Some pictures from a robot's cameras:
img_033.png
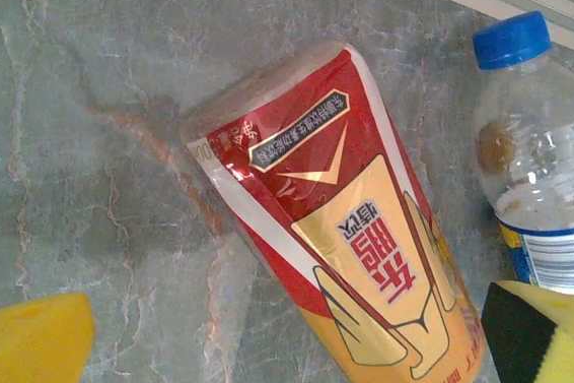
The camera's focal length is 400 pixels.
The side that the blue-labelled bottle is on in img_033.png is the right.
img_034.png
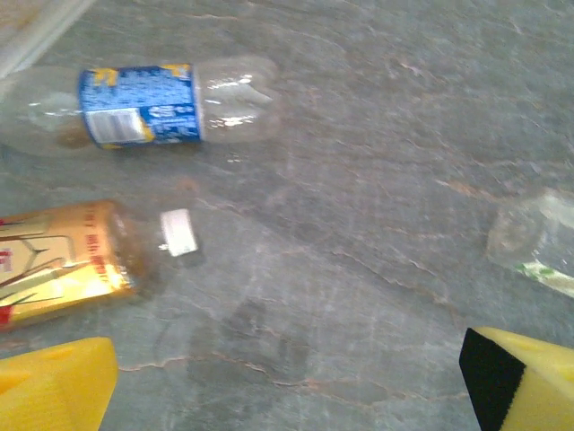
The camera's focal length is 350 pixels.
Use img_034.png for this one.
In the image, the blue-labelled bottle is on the left.
